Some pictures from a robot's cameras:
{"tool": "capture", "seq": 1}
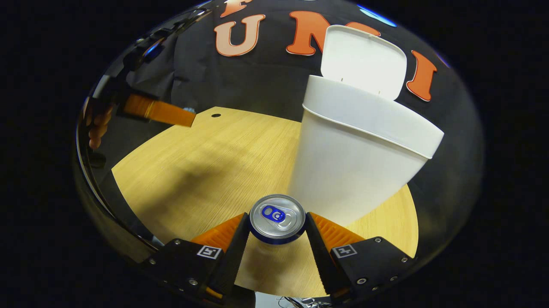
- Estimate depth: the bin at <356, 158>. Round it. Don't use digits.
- Fourteen centimetres
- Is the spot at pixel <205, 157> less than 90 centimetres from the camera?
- Yes
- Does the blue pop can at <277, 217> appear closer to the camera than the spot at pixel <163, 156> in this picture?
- Yes
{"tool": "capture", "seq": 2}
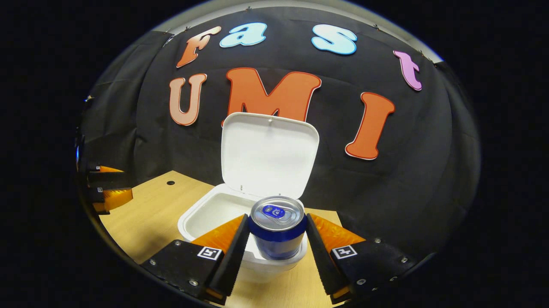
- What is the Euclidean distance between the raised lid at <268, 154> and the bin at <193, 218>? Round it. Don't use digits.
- Twenty centimetres
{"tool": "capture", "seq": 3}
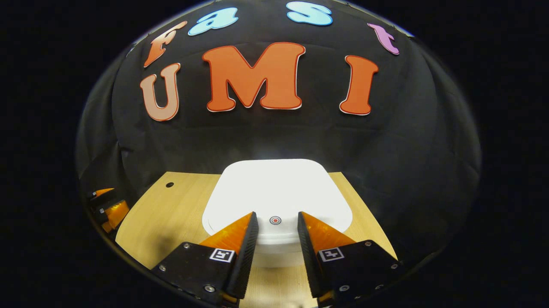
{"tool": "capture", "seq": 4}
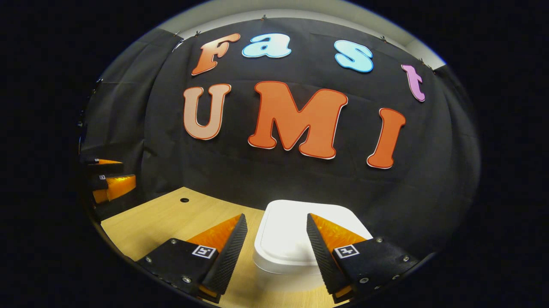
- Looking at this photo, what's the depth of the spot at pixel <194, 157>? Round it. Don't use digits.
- Sixty-five centimetres
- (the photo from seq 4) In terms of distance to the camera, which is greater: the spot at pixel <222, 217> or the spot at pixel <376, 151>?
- The spot at pixel <222, 217>
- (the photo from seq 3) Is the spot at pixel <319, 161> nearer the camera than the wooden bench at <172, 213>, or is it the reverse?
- The wooden bench at <172, 213>
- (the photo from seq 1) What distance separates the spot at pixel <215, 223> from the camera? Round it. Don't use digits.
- Twenty-four centimetres
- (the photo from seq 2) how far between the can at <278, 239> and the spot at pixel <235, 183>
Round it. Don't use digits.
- Twenty-three centimetres
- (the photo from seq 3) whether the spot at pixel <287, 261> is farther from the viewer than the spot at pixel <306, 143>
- No
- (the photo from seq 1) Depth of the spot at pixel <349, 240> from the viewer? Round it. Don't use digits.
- Eight centimetres
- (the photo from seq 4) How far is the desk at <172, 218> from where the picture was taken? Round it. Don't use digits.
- Forty-two centimetres
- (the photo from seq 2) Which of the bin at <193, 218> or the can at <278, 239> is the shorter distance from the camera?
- The can
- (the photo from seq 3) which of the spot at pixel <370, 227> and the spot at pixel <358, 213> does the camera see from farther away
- The spot at pixel <358, 213>
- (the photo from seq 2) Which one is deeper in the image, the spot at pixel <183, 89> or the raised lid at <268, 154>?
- The spot at pixel <183, 89>
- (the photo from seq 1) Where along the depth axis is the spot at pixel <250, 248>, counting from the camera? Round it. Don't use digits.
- Twenty-one centimetres
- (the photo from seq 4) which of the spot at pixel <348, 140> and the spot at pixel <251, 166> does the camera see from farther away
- The spot at pixel <251, 166>
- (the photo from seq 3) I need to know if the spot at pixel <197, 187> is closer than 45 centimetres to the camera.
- No
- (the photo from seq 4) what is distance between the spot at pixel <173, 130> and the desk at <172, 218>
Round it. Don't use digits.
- Fifty-four centimetres
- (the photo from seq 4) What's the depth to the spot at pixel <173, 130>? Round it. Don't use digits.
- Sixty-one centimetres
